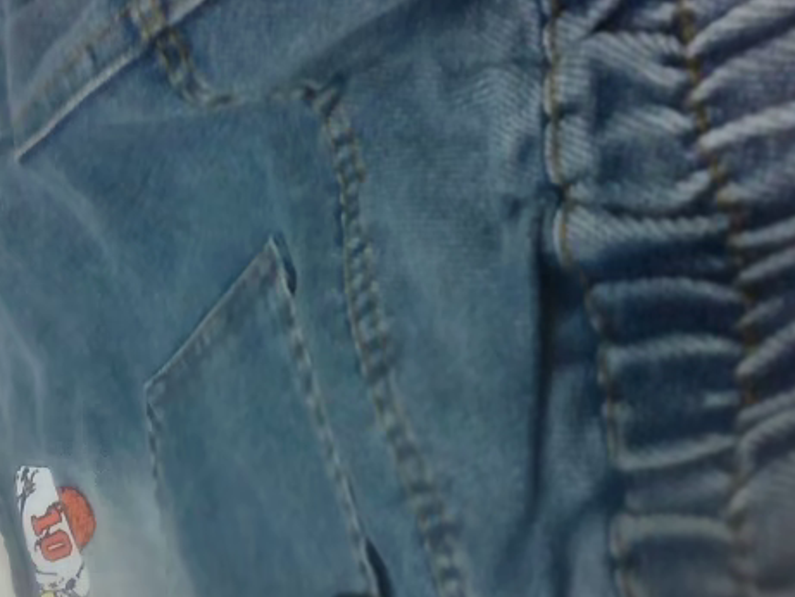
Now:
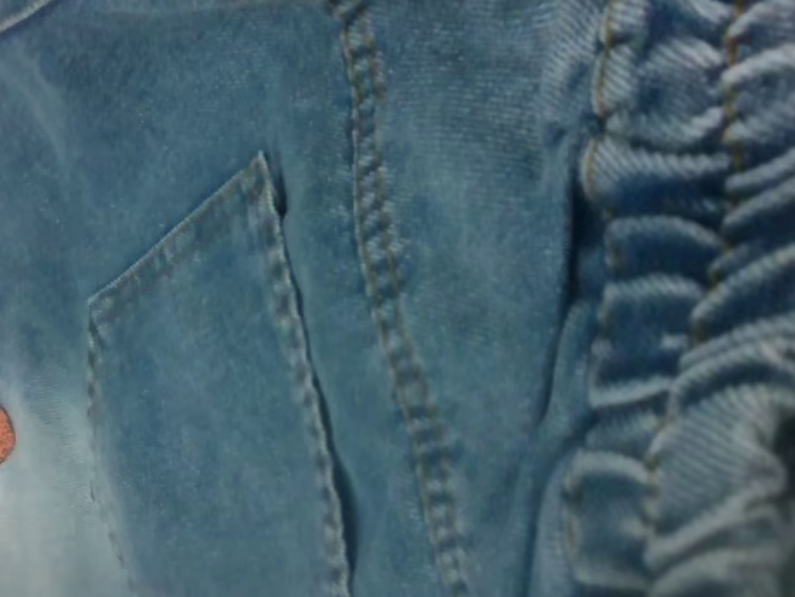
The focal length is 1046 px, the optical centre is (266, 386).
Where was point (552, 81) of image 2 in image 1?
[501, 155]
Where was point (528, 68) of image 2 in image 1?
[478, 143]
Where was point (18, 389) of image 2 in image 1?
[91, 475]
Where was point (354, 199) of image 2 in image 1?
[345, 281]
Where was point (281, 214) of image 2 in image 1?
[293, 296]
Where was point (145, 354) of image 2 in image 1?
[196, 436]
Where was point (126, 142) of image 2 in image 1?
[155, 237]
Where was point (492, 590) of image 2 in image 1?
out of view
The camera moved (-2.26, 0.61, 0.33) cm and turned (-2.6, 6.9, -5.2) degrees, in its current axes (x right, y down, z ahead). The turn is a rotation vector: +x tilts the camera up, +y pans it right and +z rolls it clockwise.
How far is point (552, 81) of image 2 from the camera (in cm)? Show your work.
Match in image 1: (501, 155)
Lens distortion: small
With the camera's turn undone = (501, 155) rotated by (2.6, -6.9, 5.2) degrees = (395, 127)
Shift in x = 395 - 552 = -157 px
Pixels from centre = 395 - 266 = 129 px
Depth = (focal length * move right - pixels from centre * move ahead) / shift = (1046 * (-2.26) - 129 * 0.33) / (-157) = (-2363.96 - 42.57) / (-157) = -2406.53 / (-157) = 15.3 cm
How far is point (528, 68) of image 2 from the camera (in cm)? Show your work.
Match in image 1: (478, 143)
Lens distortion: small
With the camera's turn undone = (478, 143) rotated by (2.6, -6.9, 5.2) degrees = (374, 112)
Shift in x = 374 - 528 = -154 px
Pixels from centre = 374 - 266 = 108 px
Depth = (focal length * move right - pixels from centre * move ahead) / shift = (1046 * (-2.26) - 108 * 0.33) / (-154) = (-2363.96 - 35.64) / (-154) = -2399.6 / (-154) = 15.6 cm
